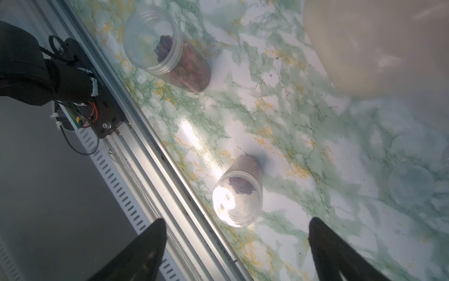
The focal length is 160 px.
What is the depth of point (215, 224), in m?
0.295
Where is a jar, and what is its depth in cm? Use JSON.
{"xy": [159, 50], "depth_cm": 17.8}
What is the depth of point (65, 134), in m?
0.329
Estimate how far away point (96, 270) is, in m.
0.330
